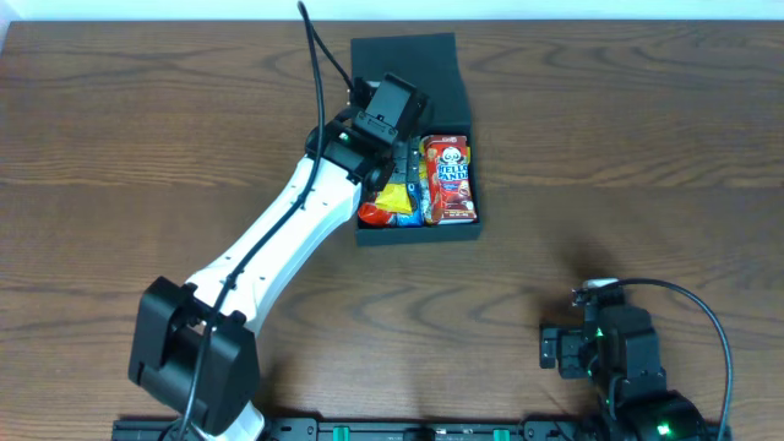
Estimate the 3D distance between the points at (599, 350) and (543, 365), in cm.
14.0
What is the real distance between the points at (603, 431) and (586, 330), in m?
0.125
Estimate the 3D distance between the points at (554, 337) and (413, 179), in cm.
28.4
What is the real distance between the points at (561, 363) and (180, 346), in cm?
48.8
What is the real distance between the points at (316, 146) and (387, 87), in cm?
11.0
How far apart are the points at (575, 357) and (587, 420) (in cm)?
8.0
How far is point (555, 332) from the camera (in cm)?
74.7
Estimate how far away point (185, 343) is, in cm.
47.6
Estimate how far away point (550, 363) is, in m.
0.767
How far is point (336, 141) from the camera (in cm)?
55.0
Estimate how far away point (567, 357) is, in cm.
73.5
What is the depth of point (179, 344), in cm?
47.3
